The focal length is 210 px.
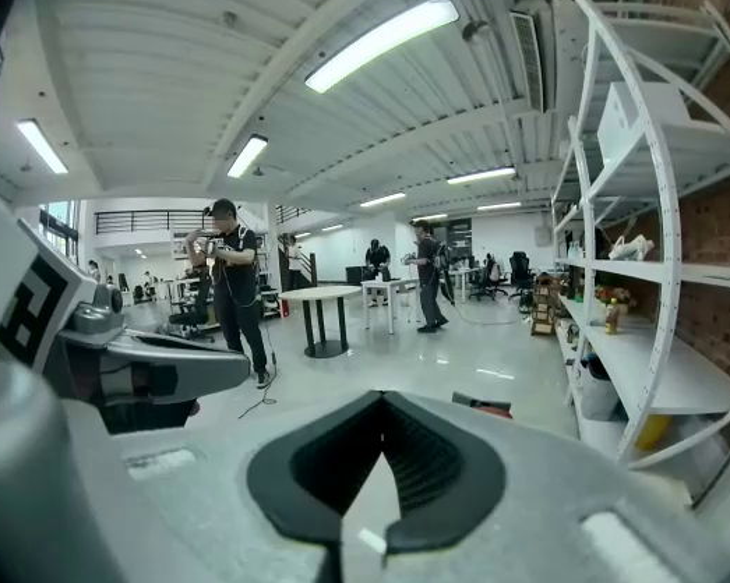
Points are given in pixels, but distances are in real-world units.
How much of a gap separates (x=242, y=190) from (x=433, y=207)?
14.730 feet

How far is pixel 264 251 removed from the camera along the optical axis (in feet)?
14.415

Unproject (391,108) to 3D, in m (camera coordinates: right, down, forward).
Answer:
(0.272, -2.191, 2.025)

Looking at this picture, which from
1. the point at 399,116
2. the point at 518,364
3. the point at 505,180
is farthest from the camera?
the point at 505,180

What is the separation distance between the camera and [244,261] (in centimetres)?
160.1

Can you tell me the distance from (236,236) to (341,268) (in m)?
3.975

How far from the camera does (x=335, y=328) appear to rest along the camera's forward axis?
11.043 feet

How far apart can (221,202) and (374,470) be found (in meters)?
2.196

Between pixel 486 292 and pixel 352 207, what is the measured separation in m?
4.093

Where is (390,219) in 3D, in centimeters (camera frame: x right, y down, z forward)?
(60.3, -177.4, 500.8)

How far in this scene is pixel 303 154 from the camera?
2985 millimetres

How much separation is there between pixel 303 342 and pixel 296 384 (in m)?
1.107

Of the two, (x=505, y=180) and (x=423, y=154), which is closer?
(x=423, y=154)

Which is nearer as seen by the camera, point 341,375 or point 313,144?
point 341,375

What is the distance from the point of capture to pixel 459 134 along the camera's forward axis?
2.499 m

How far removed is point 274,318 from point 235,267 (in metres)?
2.829

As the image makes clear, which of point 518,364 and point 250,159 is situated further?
point 250,159

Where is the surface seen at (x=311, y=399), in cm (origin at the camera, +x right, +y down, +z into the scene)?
(-43.4, 86.4, 158.5)

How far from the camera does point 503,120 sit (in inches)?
68.12

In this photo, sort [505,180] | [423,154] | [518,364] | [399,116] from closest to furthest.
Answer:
[518,364], [399,116], [423,154], [505,180]

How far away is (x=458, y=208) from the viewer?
187.37 inches

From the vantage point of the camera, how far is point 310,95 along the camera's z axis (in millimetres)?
1742

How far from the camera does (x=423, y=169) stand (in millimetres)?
3744
